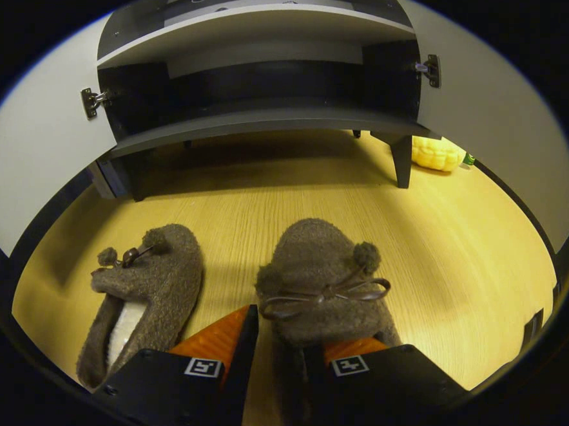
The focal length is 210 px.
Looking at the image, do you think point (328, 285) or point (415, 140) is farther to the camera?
point (415, 140)

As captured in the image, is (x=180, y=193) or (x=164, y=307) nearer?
(x=164, y=307)

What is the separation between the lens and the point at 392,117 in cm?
24.3

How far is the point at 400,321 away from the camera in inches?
5.66

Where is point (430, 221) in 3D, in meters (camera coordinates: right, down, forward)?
(0.210, 0.011, 0.242)

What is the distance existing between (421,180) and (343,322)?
347mm

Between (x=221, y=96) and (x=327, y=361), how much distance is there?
1.935ft

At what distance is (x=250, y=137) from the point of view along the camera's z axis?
50.6 cm

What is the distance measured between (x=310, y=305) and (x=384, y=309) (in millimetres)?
49

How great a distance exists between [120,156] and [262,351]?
1.088ft

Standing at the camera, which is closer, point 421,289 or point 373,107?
point 421,289

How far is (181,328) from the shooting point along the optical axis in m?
0.145

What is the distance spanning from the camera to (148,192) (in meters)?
0.334

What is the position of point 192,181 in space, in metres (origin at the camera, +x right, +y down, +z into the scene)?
(-0.167, -0.068, 0.349)

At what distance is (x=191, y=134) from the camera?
8.57 inches

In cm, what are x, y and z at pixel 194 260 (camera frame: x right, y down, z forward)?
(-8.2, 4.9, 17.0)

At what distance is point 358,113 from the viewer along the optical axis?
246 mm

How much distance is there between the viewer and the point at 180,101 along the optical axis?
1.423 ft

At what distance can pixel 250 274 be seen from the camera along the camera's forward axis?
197 mm

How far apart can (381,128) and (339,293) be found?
22.0cm

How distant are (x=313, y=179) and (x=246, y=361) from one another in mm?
301

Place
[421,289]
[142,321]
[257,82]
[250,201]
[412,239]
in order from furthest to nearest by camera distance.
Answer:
1. [257,82]
2. [250,201]
3. [412,239]
4. [421,289]
5. [142,321]

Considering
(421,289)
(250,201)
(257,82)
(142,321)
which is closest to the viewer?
(142,321)
